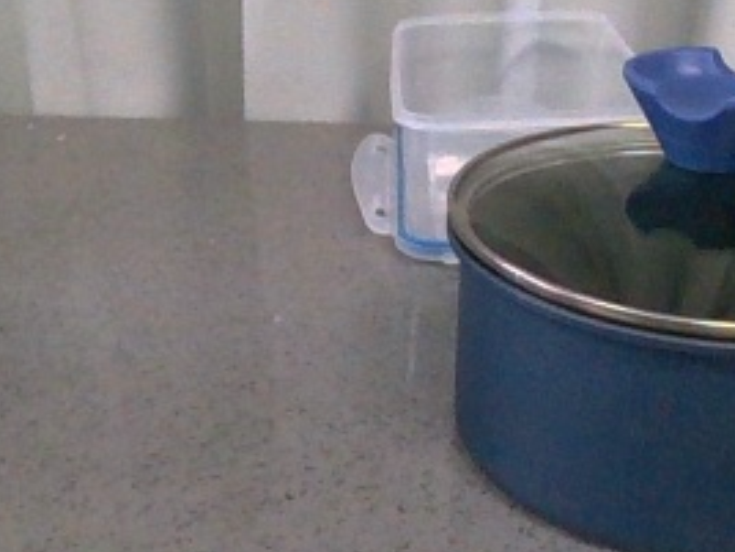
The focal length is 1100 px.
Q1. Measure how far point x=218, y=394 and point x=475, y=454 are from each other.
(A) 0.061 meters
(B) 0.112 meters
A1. (B)

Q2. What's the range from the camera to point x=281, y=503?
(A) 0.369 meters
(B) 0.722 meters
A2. (A)

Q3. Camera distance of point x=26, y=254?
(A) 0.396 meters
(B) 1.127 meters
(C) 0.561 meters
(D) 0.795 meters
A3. (C)

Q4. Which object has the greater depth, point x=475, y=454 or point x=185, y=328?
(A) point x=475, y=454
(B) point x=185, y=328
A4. (B)

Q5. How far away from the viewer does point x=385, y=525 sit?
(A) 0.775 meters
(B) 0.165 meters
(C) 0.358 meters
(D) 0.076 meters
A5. (C)

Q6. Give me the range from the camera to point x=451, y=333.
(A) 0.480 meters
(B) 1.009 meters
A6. (A)

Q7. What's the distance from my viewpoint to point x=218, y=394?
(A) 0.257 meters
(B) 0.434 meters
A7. (B)

